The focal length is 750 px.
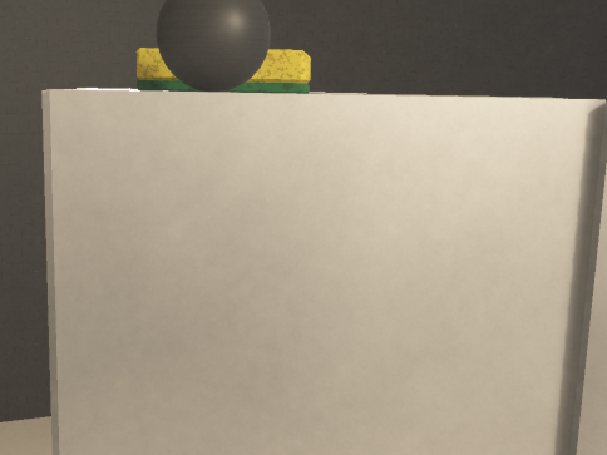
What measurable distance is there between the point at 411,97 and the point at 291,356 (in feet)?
0.410

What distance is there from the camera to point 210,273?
31.7 cm

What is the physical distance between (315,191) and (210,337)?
7.8cm

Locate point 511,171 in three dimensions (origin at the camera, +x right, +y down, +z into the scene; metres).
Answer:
(0.092, -0.025, 0.341)

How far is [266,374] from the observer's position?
1.087ft

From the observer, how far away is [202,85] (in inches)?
14.20

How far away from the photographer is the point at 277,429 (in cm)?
33.7

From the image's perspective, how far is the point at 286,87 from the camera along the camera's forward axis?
435 millimetres

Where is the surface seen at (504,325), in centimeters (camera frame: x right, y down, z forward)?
(9.3, 4.5, 35.5)

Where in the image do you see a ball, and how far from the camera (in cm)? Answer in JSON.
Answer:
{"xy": [213, 33], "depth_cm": 34.1}

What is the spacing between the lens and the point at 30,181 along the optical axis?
2733 mm

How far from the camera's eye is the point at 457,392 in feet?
1.166

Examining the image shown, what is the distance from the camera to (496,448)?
366 mm
